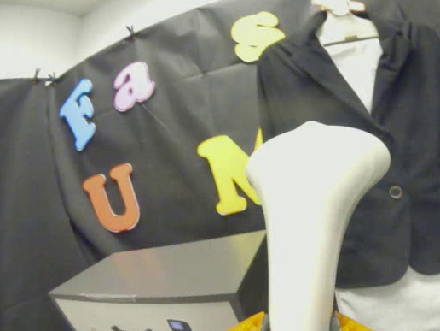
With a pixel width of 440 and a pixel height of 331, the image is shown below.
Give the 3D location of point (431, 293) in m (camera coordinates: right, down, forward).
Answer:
(0.399, 0.282, 0.358)

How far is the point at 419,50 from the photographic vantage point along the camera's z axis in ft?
1.318

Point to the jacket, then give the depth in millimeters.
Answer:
[424,149], 392 millimeters

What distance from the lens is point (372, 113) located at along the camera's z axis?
1.429 ft

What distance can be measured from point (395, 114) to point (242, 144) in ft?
1.940

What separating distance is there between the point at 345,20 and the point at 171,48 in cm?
75.5

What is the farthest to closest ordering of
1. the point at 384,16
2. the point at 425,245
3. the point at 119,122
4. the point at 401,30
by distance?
the point at 119,122 > the point at 384,16 > the point at 401,30 > the point at 425,245

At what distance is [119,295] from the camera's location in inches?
16.58

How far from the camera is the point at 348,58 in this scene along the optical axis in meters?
0.469

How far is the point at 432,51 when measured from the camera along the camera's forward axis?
0.391 metres

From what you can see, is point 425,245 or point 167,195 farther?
point 167,195

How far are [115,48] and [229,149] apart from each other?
846mm

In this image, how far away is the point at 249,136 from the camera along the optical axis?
953 millimetres

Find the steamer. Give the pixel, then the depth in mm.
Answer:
(308, 253), 124 mm

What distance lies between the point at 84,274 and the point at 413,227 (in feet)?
2.591

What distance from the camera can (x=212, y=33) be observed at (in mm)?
990

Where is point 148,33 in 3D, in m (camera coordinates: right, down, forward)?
(-0.376, -0.689, 1.082)

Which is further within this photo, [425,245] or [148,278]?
[148,278]

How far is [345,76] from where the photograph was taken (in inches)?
18.54
